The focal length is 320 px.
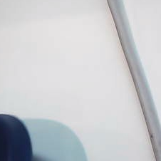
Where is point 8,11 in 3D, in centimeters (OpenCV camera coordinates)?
(-9.7, -9.4, 43.0)

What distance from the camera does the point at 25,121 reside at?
1.005ft

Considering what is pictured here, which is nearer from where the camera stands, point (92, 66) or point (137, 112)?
point (137, 112)

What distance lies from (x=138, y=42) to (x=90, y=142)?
86 mm

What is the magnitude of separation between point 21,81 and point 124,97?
0.433ft

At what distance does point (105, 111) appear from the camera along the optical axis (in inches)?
9.90

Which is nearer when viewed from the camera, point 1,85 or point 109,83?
point 109,83

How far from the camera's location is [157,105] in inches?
8.91

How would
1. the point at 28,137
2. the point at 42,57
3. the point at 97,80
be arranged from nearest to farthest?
the point at 28,137
the point at 97,80
the point at 42,57

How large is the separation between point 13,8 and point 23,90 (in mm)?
148

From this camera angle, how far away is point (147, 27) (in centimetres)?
26.0

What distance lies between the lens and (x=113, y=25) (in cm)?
28.6

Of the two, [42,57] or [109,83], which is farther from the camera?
[42,57]

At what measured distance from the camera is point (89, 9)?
31.7cm

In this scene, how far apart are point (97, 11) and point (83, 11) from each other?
1.8 centimetres

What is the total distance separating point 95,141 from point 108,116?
2.1 centimetres

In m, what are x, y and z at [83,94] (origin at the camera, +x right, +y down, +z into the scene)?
(0.003, 0.012, 0.273)

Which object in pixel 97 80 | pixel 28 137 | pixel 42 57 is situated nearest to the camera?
pixel 28 137

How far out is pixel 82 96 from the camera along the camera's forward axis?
0.27 meters

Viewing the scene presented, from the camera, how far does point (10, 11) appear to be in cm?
42.7

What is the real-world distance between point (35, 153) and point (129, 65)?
0.11 meters

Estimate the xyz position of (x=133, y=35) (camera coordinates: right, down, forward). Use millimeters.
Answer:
(42, -36, 266)

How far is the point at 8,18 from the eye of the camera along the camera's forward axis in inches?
16.57
